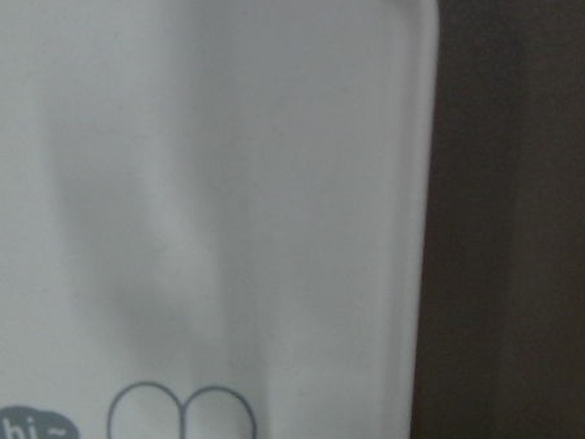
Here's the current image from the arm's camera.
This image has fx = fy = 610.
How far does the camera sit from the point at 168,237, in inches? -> 5.8
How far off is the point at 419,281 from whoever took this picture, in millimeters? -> 146
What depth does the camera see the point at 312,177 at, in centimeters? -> 14.3
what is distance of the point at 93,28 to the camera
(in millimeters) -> 142
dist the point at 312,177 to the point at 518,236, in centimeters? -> 5.0
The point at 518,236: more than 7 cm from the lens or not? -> Yep.
